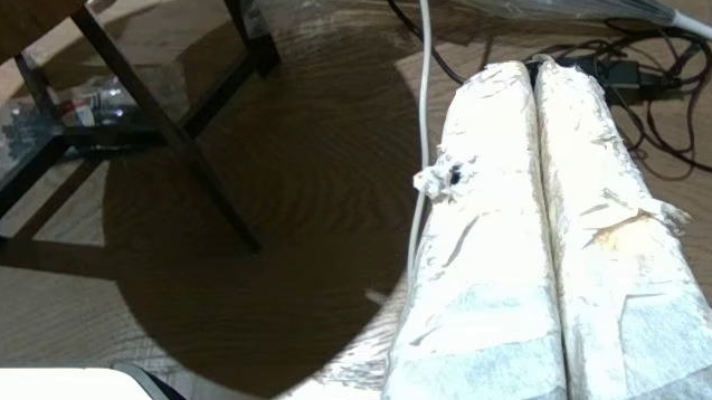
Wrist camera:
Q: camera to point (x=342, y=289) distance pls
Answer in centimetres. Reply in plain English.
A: From where the picture was taken, point (x=342, y=289) is about 78.6 centimetres away.
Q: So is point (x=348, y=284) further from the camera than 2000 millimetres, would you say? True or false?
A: false
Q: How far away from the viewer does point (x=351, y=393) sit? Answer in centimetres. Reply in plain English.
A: The estimated depth of point (x=351, y=393) from the camera is 74.8 centimetres.
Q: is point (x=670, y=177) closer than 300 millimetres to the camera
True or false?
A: false
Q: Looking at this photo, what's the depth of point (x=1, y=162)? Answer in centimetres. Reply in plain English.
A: Point (x=1, y=162) has a depth from the camera of 85.2 centimetres.
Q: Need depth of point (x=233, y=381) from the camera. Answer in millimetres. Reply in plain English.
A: Looking through the camera, point (x=233, y=381) is about 769 millimetres away.
